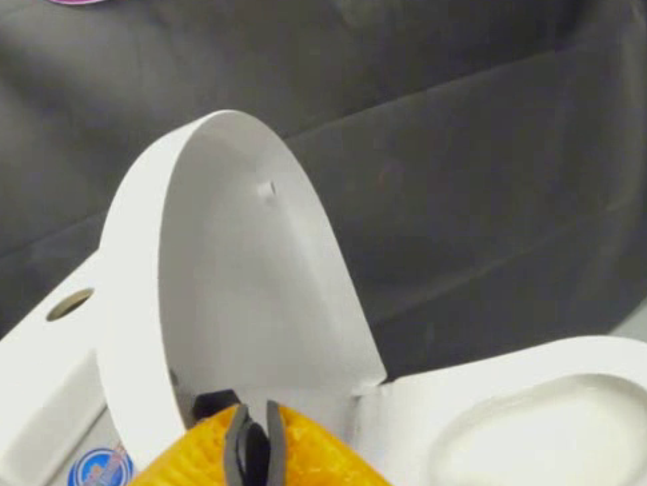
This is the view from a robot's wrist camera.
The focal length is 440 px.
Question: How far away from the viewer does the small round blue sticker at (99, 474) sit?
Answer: 0.185 m.

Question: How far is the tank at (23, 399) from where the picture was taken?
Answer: 0.172 m.

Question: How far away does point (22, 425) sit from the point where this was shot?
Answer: 0.155 m.

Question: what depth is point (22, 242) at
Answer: 0.518 m.

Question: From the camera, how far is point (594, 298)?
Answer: 0.842 m.

